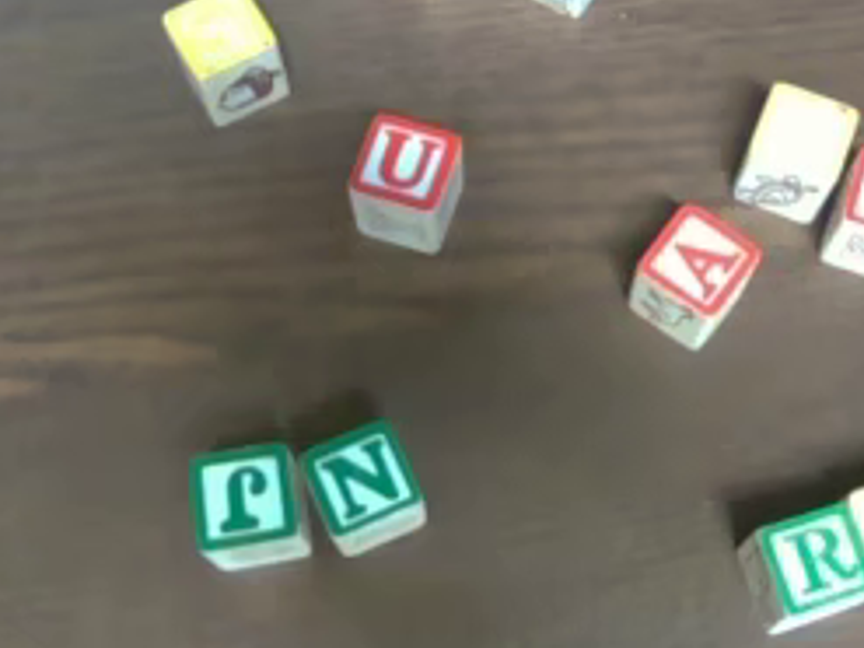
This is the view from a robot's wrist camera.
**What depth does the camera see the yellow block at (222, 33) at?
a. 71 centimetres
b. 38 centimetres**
b

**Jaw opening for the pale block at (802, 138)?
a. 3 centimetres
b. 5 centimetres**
a

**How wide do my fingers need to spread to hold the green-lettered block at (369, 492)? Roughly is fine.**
3 centimetres

